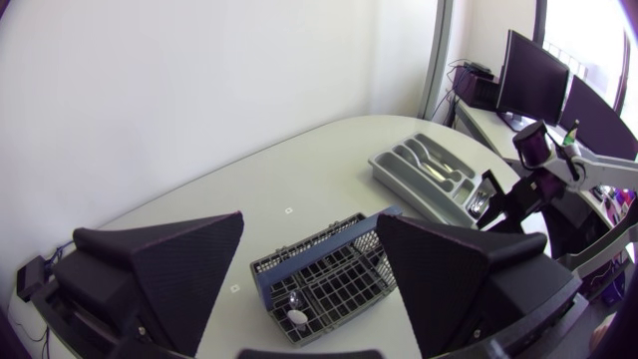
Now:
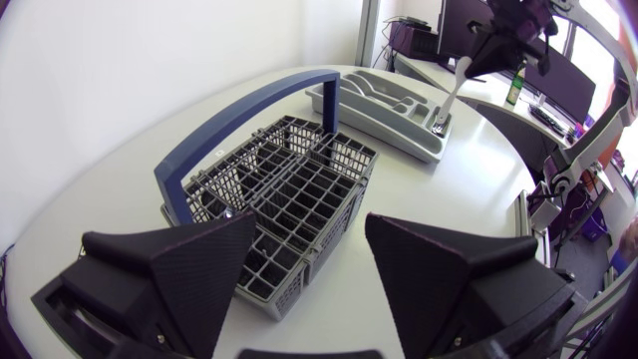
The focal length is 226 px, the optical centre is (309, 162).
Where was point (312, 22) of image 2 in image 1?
[381, 68]
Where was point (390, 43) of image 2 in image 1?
[454, 88]
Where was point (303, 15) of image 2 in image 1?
[373, 62]
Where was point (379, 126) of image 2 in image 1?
[423, 206]
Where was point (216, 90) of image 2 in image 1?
[286, 134]
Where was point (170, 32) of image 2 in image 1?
[246, 82]
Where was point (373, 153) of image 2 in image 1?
hidden
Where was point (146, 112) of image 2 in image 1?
[220, 151]
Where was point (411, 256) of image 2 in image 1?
on the gripper
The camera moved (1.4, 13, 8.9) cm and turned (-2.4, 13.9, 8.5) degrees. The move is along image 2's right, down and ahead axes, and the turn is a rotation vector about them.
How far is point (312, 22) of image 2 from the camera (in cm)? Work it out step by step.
Match in image 1: (381, 68)
Lens distortion: too large to triangulate
Depth by eye: about 87.3 cm
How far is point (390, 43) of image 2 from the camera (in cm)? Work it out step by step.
Match in image 1: (454, 88)
Lens distortion: too large to triangulate
Depth by eye: about 128.3 cm
